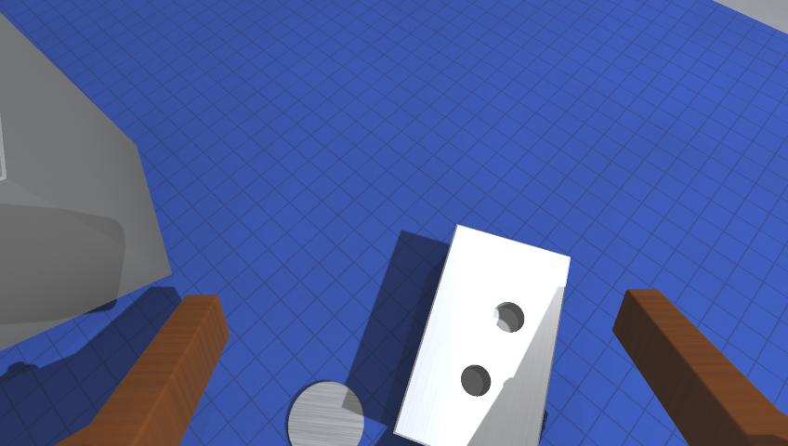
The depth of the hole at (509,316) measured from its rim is 7 mm.
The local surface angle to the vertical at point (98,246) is 0°.
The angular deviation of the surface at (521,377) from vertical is 90°.
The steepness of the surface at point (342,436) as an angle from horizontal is 0°.
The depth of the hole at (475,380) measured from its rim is 13 mm.
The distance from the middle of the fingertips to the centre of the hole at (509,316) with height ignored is 26 mm.
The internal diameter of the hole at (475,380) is 8 mm.
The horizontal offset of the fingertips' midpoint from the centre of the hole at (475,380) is 21 mm.
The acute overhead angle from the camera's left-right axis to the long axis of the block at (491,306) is 71°.
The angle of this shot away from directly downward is 25°.
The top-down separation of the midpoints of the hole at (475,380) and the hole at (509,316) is 21 mm.
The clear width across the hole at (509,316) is 9 mm.
